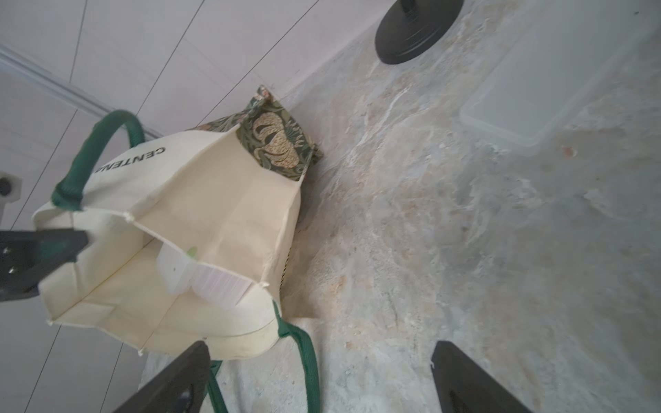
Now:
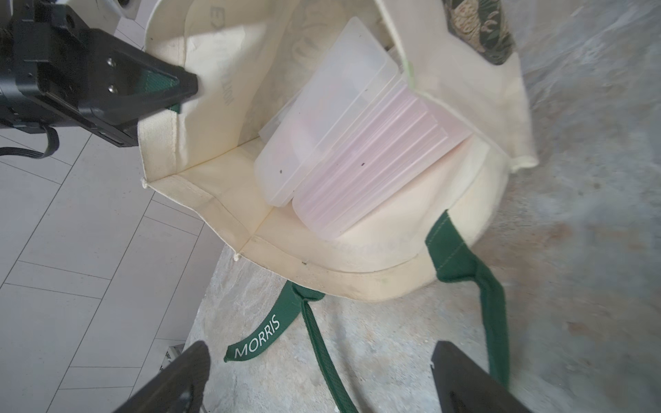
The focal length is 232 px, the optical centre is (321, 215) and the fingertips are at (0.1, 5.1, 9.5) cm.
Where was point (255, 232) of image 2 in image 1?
[159, 324]
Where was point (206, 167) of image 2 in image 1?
[109, 283]
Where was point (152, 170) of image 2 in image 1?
[56, 309]
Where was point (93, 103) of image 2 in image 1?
out of view
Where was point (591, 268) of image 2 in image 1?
[354, 304]
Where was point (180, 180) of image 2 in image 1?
[84, 305]
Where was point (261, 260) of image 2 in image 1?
[164, 348]
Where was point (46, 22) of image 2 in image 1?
out of view
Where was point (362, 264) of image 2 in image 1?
[252, 324]
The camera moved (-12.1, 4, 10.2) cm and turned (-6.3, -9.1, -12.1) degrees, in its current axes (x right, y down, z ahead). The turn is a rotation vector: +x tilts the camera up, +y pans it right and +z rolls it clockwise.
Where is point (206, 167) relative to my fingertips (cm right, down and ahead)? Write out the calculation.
Match in image 1: (109, 283)
Lens distortion: small, but non-square pixels can throw off triangulation
Estimated depth ≈ 27.4 cm
Right of the camera ≈ -13.7 cm
Down from the camera ≈ -5.3 cm
From the fingertips = (right, down, depth) - fingertips = (-13.7, -5.3, 27.4) - (0.1, 5.1, 9.5) = (-13.8, -10.4, 17.9) cm
Is that point where the fingertips would close? no
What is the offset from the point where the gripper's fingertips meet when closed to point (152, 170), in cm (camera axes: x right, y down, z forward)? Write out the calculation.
Match in image 1: (56, 309)
Lens distortion: small, but non-square pixels can throw off triangulation
Estimated depth ≈ 22.8 cm
Right of the camera ≈ -16.7 cm
Down from the camera ≈ -4.1 cm
From the fingertips = (right, down, depth) - fingertips = (-16.7, -4.1, 22.8) - (0.1, 5.1, 9.5) = (-16.8, -9.2, 13.3) cm
Is that point where the fingertips would close? no
